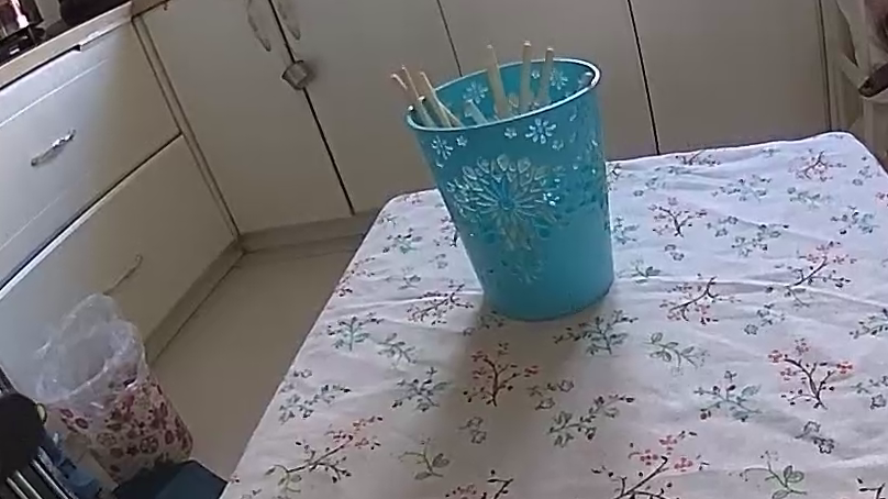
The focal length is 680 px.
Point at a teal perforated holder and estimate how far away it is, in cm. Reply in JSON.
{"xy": [525, 190], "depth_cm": 41.7}
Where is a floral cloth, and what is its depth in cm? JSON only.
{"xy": [687, 436], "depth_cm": 36.2}
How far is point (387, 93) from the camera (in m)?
1.399
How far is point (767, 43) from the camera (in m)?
1.110
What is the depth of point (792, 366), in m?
0.376
